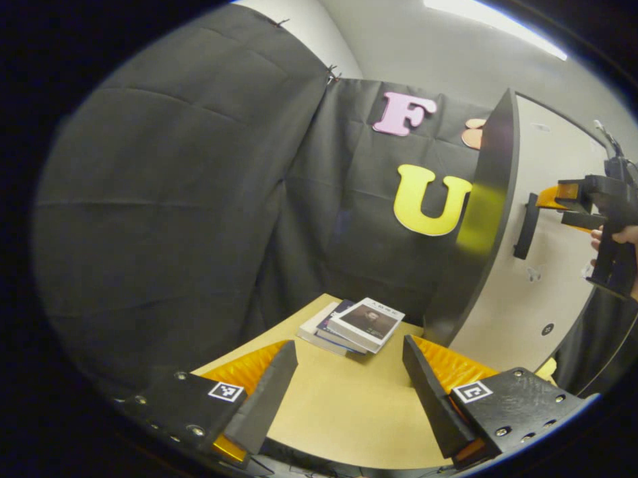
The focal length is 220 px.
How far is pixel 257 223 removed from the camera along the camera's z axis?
925mm

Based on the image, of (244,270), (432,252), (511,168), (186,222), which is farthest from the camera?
(244,270)

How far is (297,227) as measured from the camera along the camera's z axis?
1.02m

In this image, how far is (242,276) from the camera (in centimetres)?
92.4

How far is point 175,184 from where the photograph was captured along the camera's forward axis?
1.960 feet

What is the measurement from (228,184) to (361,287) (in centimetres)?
75.8

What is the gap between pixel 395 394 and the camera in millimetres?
412

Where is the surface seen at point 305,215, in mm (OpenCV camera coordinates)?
(-65, -124, 1006)

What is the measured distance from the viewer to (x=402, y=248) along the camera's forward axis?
864 mm

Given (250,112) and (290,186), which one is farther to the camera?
(290,186)

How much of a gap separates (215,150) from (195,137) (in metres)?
0.11

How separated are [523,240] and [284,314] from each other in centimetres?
111.9

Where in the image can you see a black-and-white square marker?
[225, 392]

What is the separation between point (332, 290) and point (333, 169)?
25.86 inches

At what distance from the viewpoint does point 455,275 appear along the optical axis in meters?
0.52

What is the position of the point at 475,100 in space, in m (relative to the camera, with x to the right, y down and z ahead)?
(0.852, -0.929, 0.728)

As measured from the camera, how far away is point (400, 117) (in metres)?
0.87

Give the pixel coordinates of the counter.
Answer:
(337,406)

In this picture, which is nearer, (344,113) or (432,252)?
(432,252)
